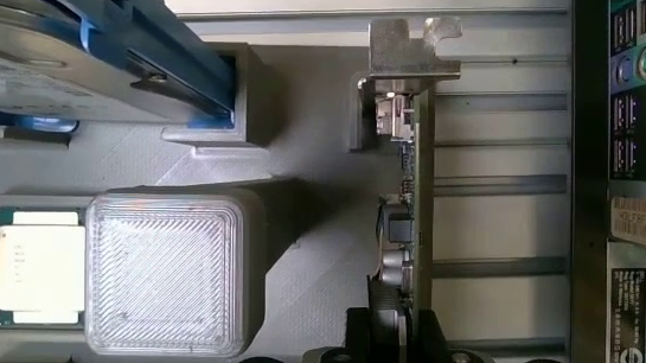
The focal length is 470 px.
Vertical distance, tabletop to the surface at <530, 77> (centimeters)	0.0
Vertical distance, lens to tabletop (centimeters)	21.8
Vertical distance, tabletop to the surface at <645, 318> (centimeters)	1.6
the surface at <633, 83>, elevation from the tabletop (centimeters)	3.4
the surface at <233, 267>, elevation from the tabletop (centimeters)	14.6
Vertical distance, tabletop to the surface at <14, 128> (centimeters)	3.1
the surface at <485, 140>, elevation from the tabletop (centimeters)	0.0
